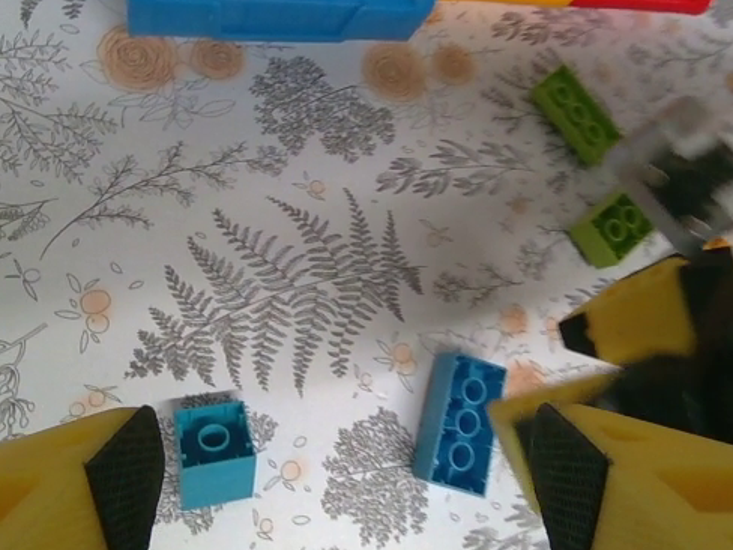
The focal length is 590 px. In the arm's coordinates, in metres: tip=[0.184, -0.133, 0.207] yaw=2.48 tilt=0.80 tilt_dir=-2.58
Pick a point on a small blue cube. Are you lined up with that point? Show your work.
Small blue cube: pixel (215, 451)
Going straight down, the gripper lands at: (210, 408)
Gap right in the image: about 0.001 m
Gap up in the image: about -0.017 m
Image right, in the arm's axes = (cos(yaw), sin(yaw)) = (cos(2.48), sin(2.48)) = (-0.789, 0.614)
Image up, in the arm's axes = (-sin(yaw), cos(yaw)) = (-0.614, -0.789)
Move = gap right * image right + gap up * image up = 0.001 * (-0.789, 0.614) + (-0.017) * (-0.614, -0.789) = (0.010, 0.014) m
New position = tip + move = (0.184, -0.133) + (0.010, 0.014) = (0.194, -0.119) m
Distance to move = sqrt(0.010^2 + 0.014^2) = 0.017 m
Lined up (within 0.02 m)? 0.017 < 0.02, so yes
